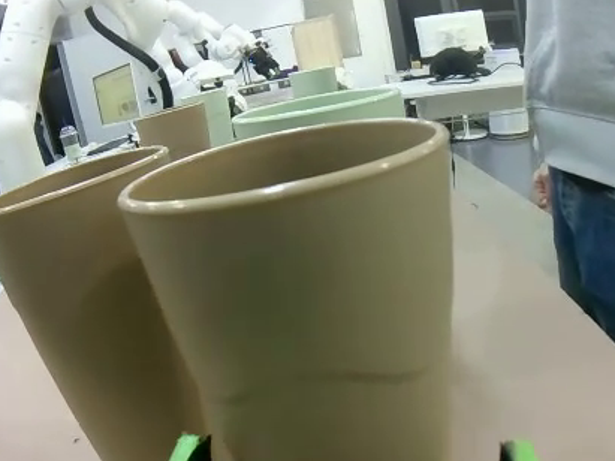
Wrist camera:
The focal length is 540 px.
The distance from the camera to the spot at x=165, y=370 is 21.1 centimetres.
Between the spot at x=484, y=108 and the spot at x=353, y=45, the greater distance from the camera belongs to the spot at x=353, y=45.
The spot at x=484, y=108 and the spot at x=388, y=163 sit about 192.9 centimetres from each other.
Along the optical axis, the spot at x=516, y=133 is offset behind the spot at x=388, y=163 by 455.0 centimetres.
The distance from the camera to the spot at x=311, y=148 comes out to 17.8 centimetres.
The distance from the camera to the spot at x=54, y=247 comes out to 18.0 centimetres.
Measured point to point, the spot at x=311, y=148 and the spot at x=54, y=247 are 9.8 centimetres apart.
